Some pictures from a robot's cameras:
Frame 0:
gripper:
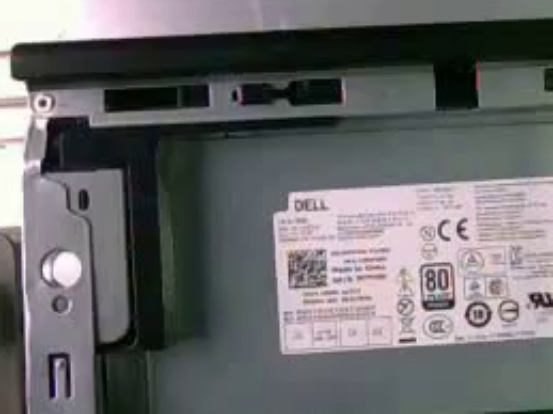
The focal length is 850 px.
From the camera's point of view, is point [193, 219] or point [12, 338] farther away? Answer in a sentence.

Of point [12, 338] and point [193, 219], the one sitting further away is point [12, 338].

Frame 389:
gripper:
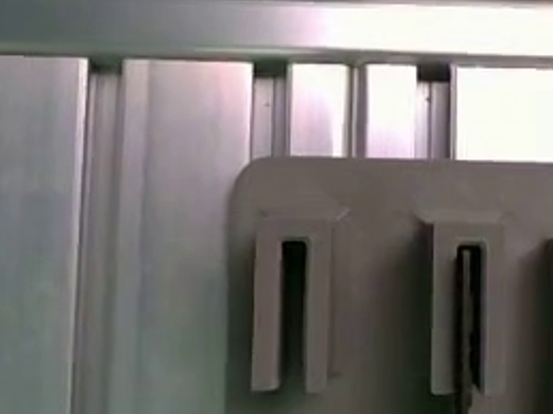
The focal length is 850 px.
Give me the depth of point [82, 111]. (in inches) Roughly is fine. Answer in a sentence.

The estimated depth of point [82, 111] from the camera is 8 inches.

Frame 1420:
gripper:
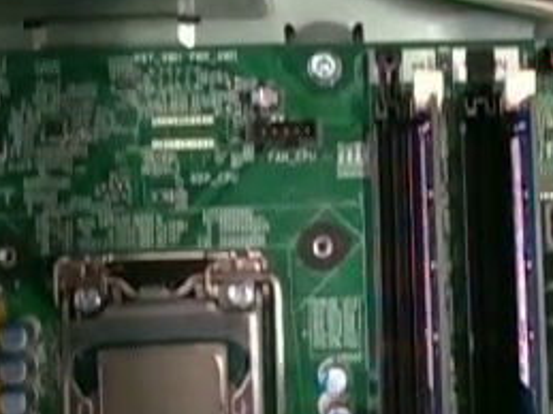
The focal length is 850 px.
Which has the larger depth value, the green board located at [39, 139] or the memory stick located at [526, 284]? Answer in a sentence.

Between the green board located at [39, 139] and the memory stick located at [526, 284], the object deeper in the scene is the green board.

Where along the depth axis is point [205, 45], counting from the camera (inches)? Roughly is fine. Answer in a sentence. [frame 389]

Point [205, 45] appears at a camera distance of 8 inches.

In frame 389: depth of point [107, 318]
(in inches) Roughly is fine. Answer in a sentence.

In camera coordinates, point [107, 318] has a depth of 8 inches.

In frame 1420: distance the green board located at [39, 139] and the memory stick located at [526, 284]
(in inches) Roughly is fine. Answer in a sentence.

Measured in 3D, the distance from the green board located at [39, 139] to the memory stick located at [526, 284] is 5 inches.

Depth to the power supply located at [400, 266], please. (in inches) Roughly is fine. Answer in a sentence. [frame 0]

The camera is separated from the power supply located at [400, 266] by 9 inches.

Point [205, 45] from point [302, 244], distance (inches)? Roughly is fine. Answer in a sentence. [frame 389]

The 3D distance between point [205, 45] and point [302, 244] comes to 2 inches.

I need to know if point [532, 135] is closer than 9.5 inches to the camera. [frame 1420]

Yes.

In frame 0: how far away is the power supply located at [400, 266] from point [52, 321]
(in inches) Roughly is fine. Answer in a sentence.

Measured point to point, point [52, 321] and the power supply located at [400, 266] are 3 inches apart.

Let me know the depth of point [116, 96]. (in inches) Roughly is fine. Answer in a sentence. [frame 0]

From the look of it, point [116, 96] is 9 inches from the camera.

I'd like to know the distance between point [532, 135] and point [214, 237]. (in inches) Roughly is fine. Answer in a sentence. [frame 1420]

The distance separating point [532, 135] and point [214, 237] is roughly 3 inches.

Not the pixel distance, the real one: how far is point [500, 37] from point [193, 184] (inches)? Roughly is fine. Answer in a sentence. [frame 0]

Measured point to point, point [500, 37] and point [193, 184] are 3 inches apart.

